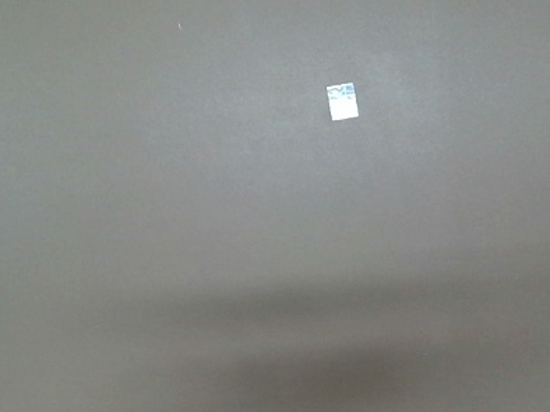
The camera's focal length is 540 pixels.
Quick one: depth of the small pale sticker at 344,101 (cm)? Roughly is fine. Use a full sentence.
Relative to the camera, the small pale sticker at 344,101 sits at a depth of 49 cm.
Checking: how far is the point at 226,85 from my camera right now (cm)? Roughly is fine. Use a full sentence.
The estimated depth of the point at 226,85 from the camera is 50 cm.
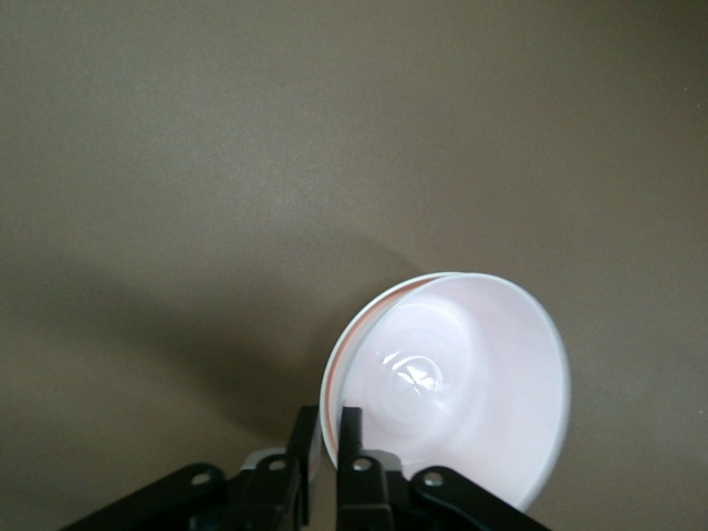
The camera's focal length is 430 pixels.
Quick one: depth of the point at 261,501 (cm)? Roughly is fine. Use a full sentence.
Relative to the camera, the point at 261,501 sits at a depth of 10 cm.
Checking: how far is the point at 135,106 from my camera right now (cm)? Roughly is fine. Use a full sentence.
The estimated depth of the point at 135,106 from the camera is 21 cm.
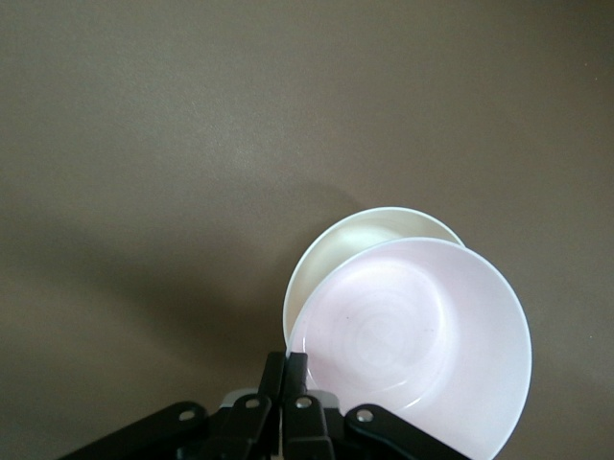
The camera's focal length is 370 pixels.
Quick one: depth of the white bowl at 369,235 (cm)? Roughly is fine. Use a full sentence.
Relative to the camera, the white bowl at 369,235 sits at a depth of 24 cm.
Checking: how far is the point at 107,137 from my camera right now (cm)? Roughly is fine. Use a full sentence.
The estimated depth of the point at 107,137 from the camera is 21 cm.
